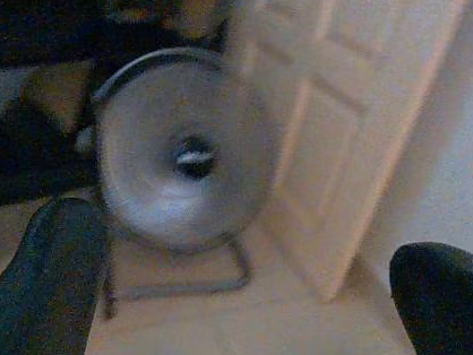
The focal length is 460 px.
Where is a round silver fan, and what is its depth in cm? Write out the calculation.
Location: (188, 145)
Endpoints: (179, 49), (197, 250)
Apparent size = √((197 - 179)² + (250 - 49)²) = 202 px
Physical size ≈ 42.3 cm
Distance = focal length · physical size / apparent size = 460 · 42.3 / 202 = 96.3 cm
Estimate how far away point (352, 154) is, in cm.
100.9
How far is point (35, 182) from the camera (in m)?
0.799
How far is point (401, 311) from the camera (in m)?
0.102
